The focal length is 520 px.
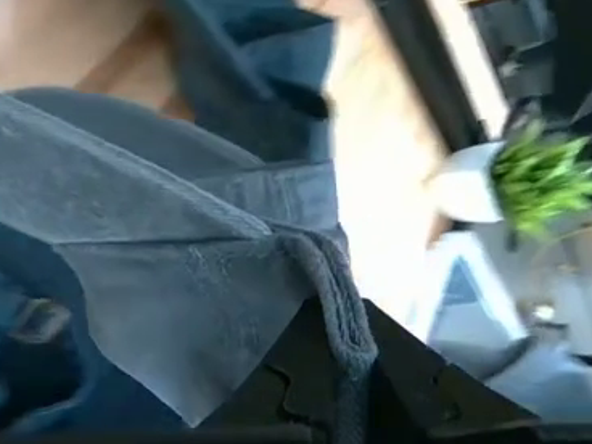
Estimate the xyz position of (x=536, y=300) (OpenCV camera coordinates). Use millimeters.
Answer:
(1546, 502, 3321)

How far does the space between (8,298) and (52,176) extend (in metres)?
0.152

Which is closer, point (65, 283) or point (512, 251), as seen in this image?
point (65, 283)

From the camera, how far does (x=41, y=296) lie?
0.807 ft

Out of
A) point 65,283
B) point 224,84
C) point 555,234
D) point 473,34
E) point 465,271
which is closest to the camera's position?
point 65,283

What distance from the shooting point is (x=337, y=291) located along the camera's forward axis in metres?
0.097

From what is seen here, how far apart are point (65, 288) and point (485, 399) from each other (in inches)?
9.27

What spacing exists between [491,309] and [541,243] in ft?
10.144

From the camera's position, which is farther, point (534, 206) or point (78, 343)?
point (534, 206)

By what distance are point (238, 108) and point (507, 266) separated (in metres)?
2.996

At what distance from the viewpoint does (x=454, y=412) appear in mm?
60

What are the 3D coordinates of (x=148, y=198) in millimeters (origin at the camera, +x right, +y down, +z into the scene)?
(-32, -5, 112)

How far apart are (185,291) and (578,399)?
0.382 meters

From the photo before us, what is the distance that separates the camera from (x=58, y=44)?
0.935 ft

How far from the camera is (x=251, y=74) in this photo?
11.19 inches

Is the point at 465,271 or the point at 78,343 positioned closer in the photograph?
the point at 78,343

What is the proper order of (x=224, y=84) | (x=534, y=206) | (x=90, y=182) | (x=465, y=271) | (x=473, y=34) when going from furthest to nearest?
(x=473, y=34) > (x=465, y=271) > (x=534, y=206) > (x=224, y=84) > (x=90, y=182)

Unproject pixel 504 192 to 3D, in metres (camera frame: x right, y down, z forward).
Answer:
(0.214, -0.031, 0.533)

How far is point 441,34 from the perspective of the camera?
588 millimetres

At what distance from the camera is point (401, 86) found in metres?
0.552

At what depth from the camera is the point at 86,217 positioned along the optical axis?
0.384ft

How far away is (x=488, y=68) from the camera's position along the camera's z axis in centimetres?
70.9

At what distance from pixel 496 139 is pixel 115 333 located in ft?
2.151
